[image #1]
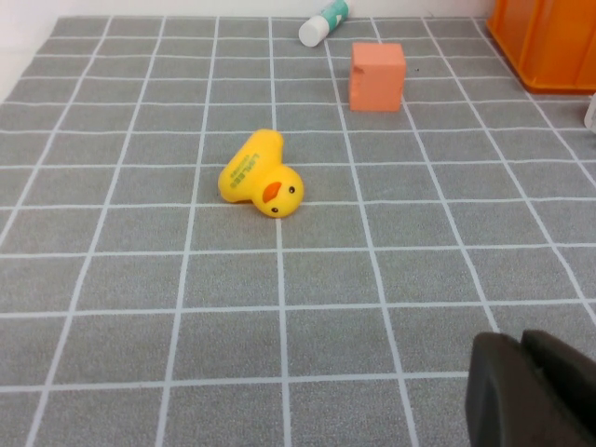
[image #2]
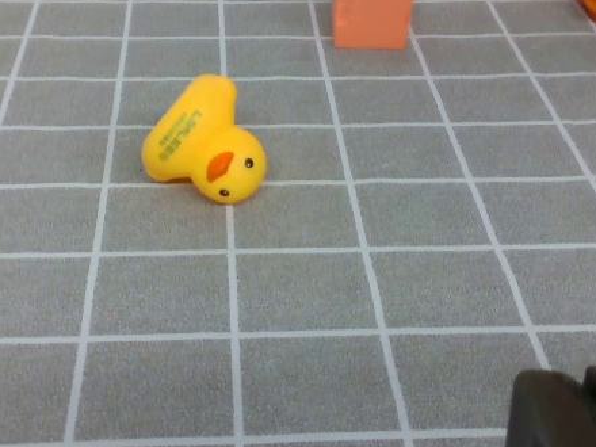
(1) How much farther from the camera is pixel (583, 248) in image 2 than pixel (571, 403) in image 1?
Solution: 223 mm
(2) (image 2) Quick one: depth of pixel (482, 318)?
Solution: 281 mm
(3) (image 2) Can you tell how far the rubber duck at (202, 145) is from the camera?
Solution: 306 mm
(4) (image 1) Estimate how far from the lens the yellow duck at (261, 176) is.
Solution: 308 mm
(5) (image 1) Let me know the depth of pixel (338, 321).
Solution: 266 mm
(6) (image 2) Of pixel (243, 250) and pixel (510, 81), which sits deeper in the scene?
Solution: pixel (510, 81)
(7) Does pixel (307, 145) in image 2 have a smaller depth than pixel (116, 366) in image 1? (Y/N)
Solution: N
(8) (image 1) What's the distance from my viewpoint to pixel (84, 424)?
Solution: 226 mm
